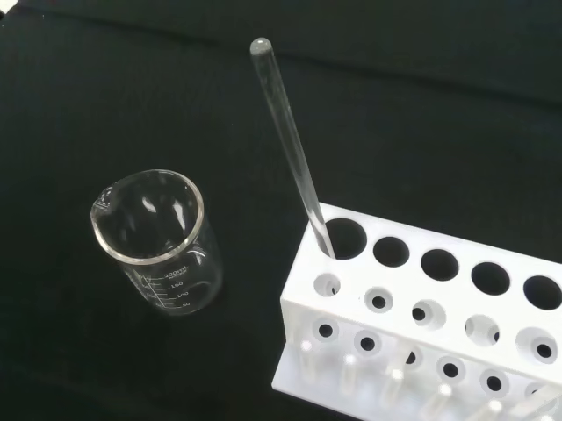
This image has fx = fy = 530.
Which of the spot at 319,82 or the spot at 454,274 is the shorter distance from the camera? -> the spot at 454,274
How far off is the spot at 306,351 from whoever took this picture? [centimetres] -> approximately 31.1cm
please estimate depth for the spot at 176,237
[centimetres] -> approximately 39.5cm
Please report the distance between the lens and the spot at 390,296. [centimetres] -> approximately 30.9cm
